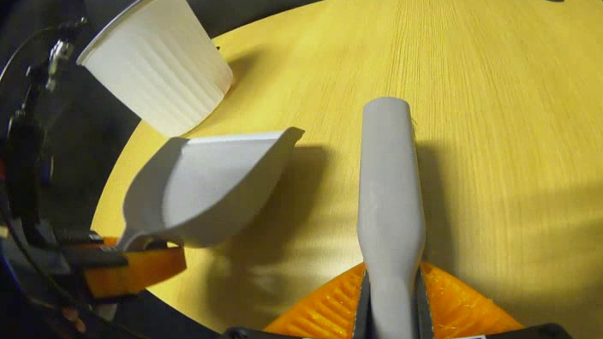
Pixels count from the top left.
Q: Camera distance of the spot at pixel (475, 300), in m?
A: 0.083
Q: Estimate the camera's range to the spot at pixel (542, 148). (in m)
A: 0.133
Q: Camera distance of the spot at pixel (556, 264), in m?
A: 0.098
Q: I want to know how far the spot at pixel (379, 11) is from the spot at pixel (444, 133). (in m)
A: 0.268
Q: The spot at pixel (305, 189) or the spot at pixel (444, 133): which one is nearer the camera?
A: spot at pixel (444, 133)
Q: In this picture, how far from the camera is the spot at pixel (347, 16), in m?
A: 0.354
